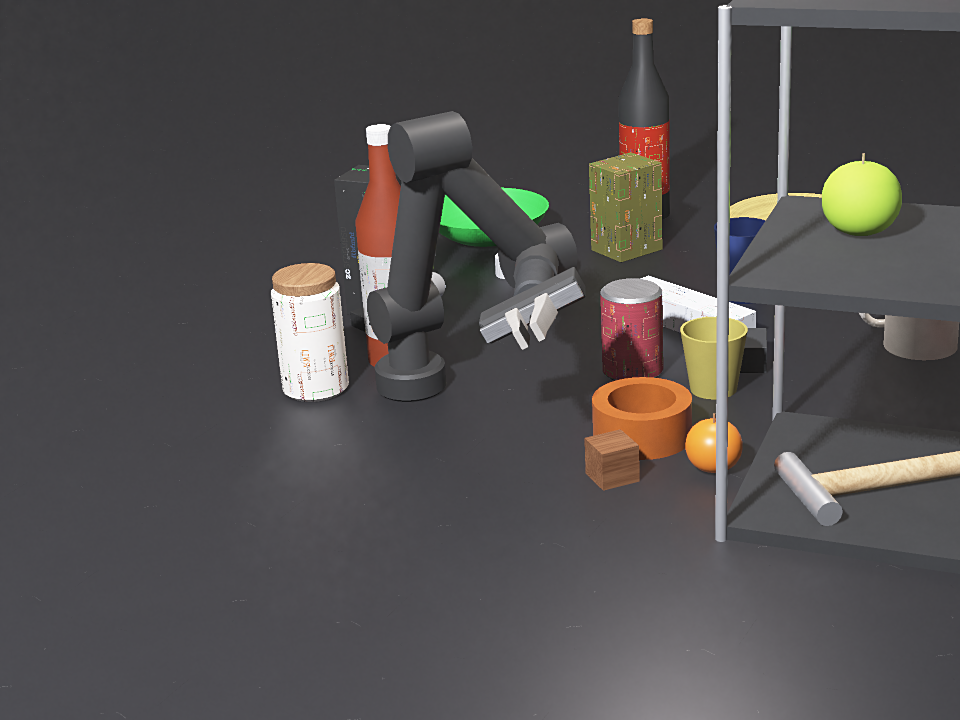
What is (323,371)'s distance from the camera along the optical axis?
6.209 ft

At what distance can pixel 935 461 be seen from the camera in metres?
1.610

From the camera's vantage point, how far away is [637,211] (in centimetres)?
226.6

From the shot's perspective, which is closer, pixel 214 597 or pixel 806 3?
pixel 806 3

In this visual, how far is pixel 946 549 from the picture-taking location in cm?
150.1

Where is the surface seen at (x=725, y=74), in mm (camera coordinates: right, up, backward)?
(213, 247, -1373)

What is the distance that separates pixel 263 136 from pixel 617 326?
51.34 inches

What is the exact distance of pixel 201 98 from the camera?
128.92 inches

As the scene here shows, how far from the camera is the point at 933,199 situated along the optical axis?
2452 millimetres

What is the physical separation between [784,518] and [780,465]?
0.252 ft

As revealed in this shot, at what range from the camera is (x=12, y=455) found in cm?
182.6

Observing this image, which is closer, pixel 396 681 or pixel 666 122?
pixel 396 681

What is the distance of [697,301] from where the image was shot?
2025 millimetres

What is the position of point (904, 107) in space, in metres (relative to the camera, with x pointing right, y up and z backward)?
(0.783, 0.466, -2.923)

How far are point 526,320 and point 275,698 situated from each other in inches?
20.44

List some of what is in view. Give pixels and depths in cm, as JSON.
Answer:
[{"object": "hammer", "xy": [858, 480], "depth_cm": 159.3}, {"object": "jar", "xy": [309, 332], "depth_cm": 186.9}]

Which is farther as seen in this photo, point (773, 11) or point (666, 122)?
point (666, 122)

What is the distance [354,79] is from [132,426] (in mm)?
1623
